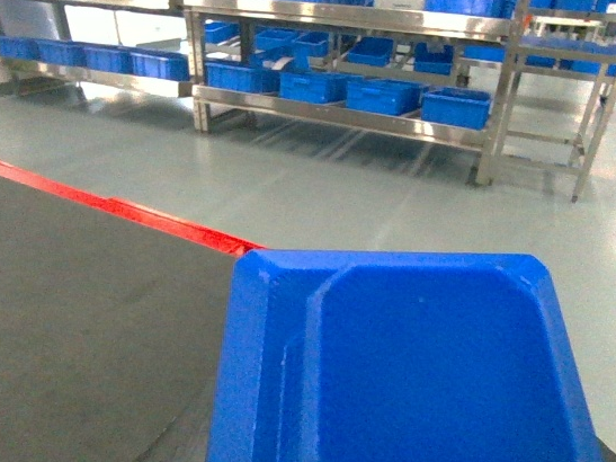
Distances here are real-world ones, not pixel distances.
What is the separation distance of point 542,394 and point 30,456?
34.2cm

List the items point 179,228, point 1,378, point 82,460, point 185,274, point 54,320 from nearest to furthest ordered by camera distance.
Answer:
point 82,460 < point 1,378 < point 54,320 < point 185,274 < point 179,228

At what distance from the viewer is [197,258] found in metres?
0.512

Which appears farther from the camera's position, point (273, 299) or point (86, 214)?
point (86, 214)

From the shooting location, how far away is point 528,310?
6.4 cm

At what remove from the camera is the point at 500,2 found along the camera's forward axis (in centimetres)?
232.0

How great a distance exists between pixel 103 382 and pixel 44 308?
123 mm

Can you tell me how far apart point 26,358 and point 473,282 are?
0.408m

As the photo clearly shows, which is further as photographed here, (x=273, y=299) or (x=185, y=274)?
(x=185, y=274)

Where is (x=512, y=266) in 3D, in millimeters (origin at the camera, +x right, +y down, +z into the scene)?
(31, 5, 67)

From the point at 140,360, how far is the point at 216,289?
0.109m

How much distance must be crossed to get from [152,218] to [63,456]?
0.344 meters

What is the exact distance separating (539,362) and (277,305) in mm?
37

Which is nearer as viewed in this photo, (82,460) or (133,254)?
(82,460)

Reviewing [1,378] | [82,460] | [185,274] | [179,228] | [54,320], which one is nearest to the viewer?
[82,460]

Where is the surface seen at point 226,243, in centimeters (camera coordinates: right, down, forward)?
(-9.6, 1.6, 55.1)

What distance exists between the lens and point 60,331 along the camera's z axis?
40.3 cm

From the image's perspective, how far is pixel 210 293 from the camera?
1.499ft

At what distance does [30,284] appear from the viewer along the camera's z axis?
46.3 centimetres

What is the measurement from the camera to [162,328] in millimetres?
411

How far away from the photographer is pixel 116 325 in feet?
1.357

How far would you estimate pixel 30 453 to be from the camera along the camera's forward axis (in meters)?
0.302

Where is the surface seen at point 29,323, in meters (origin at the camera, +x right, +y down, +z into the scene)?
(-0.244, 0.082, 0.411)
